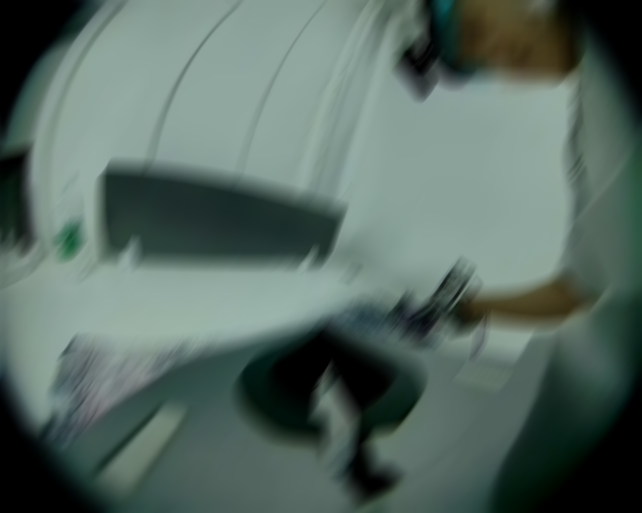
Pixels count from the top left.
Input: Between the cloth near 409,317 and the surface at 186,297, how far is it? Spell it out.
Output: Fifty-nine centimetres
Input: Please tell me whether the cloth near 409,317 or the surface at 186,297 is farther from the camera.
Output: The cloth near 409,317
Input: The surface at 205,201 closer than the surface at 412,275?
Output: Yes
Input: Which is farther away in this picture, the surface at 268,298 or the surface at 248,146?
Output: The surface at 248,146
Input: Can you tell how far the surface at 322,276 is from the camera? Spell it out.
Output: Fifty-eight centimetres
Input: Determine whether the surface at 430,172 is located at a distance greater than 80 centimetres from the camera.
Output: No
